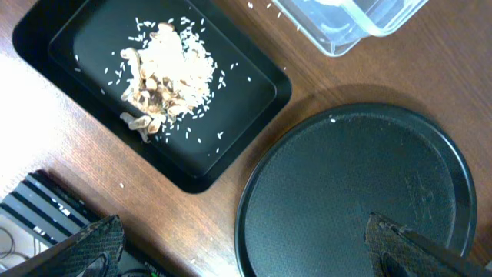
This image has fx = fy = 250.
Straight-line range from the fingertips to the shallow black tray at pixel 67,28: 34.6 cm.
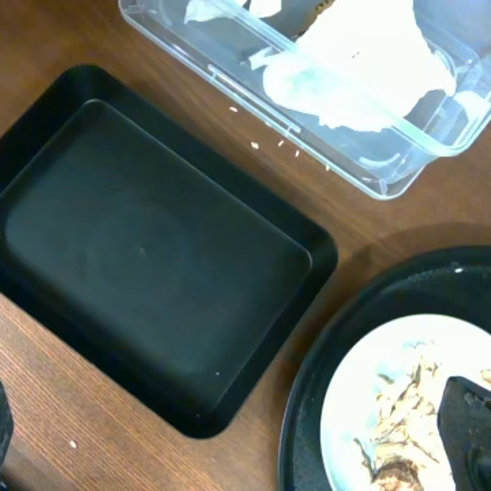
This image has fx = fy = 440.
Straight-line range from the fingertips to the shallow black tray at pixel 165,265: 28.4 cm.
